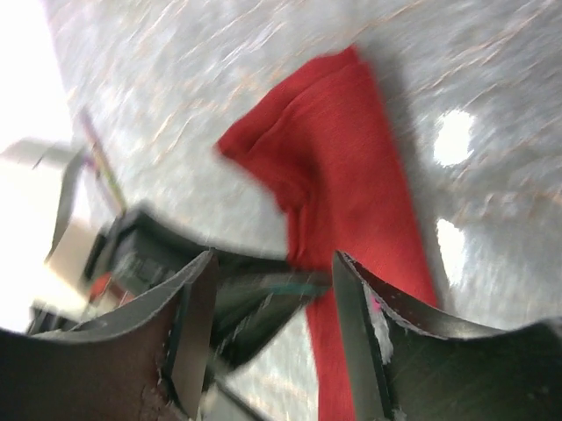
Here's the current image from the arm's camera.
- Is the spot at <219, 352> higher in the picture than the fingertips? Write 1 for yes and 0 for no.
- 0.
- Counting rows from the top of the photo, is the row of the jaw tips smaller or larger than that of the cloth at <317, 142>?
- The row number is larger for the jaw tips.
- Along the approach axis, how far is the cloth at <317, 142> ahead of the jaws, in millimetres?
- 65 mm from the fingertips.
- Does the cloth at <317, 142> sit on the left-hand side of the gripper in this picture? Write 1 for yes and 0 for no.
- 0
